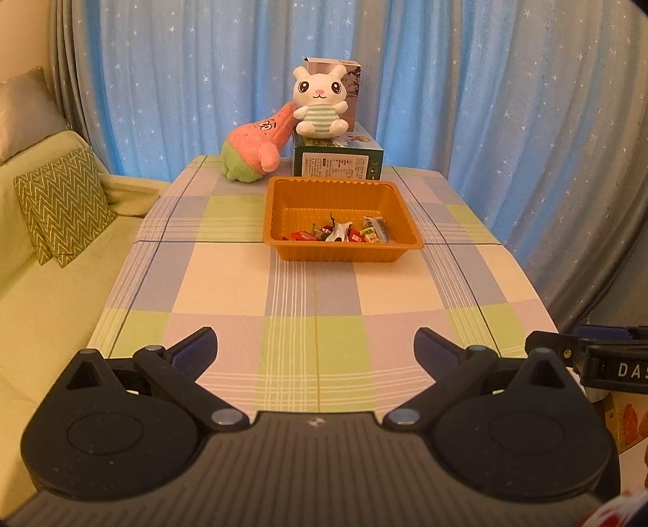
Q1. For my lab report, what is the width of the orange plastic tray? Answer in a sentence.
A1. Width-wise, the orange plastic tray comes in at 10.8 in.

